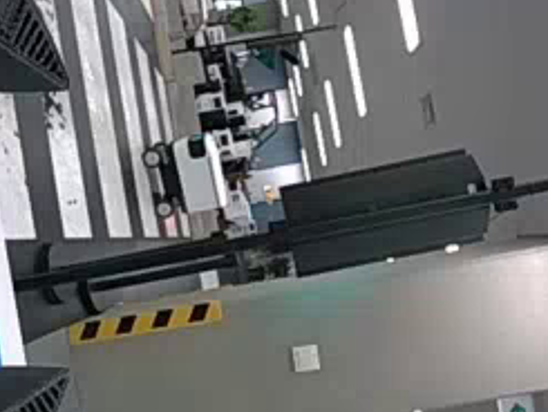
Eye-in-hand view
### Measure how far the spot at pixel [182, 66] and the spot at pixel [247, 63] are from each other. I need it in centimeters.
It comes to 175.7 cm.

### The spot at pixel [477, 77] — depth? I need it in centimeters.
The depth is 354.5 cm.

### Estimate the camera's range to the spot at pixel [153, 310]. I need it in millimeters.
It's roughly 2493 mm from the lens.

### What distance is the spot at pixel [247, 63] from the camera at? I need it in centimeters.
Maybe 874.7 cm.

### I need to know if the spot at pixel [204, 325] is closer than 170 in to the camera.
Yes

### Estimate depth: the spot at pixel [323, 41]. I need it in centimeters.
About 800.6 cm.

